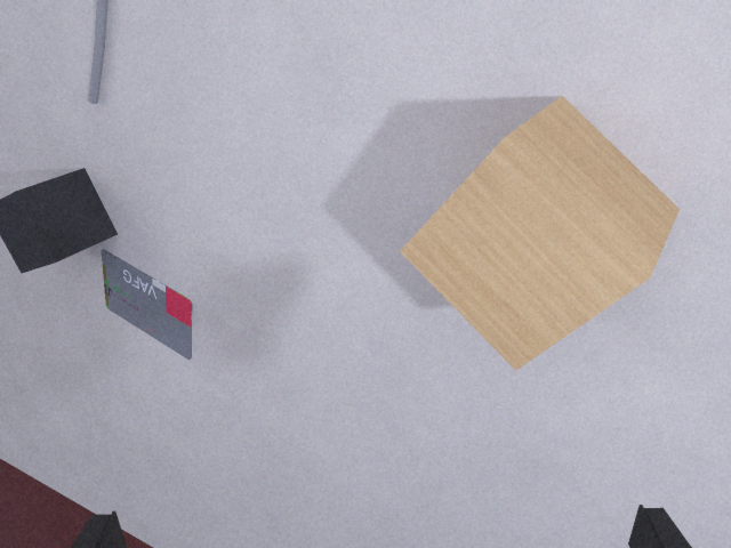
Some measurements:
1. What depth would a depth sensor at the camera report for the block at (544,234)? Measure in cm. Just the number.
19.6
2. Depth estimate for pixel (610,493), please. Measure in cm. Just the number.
30.0
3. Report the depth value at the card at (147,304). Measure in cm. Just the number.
44.0
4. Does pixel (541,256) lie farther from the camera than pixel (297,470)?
no
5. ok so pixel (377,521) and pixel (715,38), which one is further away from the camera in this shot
pixel (377,521)
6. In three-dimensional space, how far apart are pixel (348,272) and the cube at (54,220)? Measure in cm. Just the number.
19.9
